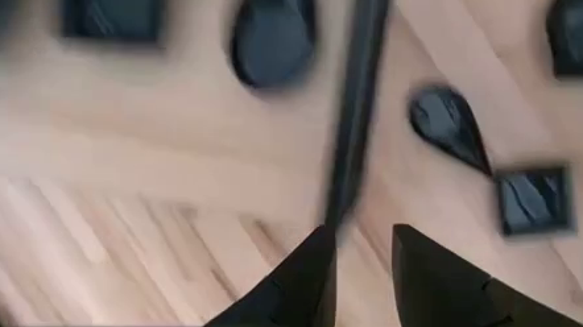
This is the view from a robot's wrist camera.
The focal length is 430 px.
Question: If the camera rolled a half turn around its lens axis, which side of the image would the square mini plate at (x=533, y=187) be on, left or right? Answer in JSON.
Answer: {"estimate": "left"}

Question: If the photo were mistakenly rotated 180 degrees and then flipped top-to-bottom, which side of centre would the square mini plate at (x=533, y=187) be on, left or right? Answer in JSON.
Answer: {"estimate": "left"}

